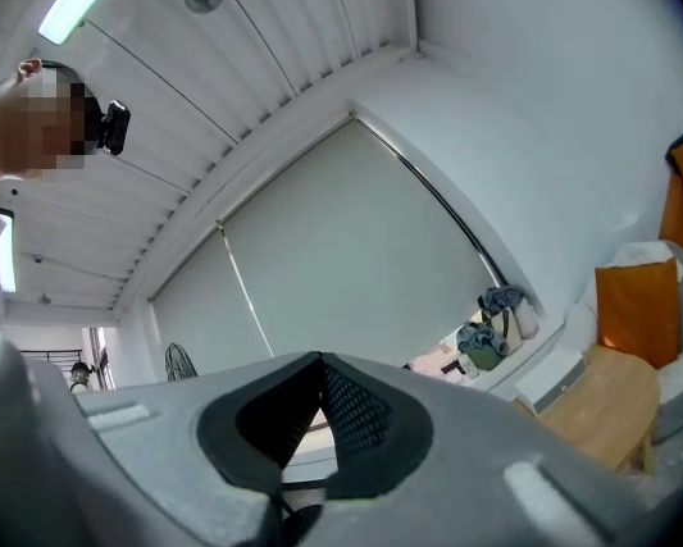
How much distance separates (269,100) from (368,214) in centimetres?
129.2

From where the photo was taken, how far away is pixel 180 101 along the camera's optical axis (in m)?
0.79

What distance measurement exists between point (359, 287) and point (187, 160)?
1814 mm

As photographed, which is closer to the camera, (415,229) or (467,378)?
(467,378)

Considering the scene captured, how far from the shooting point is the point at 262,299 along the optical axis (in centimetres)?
152.0

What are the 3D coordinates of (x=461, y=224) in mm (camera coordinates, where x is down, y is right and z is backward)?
(-330, 854, -1232)

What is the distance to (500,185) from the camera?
0.97m

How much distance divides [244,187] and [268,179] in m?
0.24

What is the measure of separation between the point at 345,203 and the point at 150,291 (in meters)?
2.69

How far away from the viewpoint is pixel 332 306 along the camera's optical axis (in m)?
1.39

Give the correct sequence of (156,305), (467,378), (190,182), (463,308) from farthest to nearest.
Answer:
(156,305) > (190,182) > (463,308) > (467,378)

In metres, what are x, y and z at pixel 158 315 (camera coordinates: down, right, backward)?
(0.602, -2.361, -1.887)

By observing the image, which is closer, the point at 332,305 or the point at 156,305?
the point at 332,305

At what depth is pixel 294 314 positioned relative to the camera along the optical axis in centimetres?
144.5

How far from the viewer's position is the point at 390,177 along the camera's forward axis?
1.38 metres

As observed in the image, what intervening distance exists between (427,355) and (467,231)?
2.936ft

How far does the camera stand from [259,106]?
119.8cm

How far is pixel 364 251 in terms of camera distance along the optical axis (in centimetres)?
137.6

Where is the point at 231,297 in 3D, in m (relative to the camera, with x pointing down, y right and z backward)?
(0.234, -0.996, -1.596)

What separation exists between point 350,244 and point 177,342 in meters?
2.24

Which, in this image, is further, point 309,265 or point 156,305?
point 156,305

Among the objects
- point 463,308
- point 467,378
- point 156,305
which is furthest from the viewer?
point 156,305

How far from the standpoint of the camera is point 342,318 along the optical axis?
1362 mm
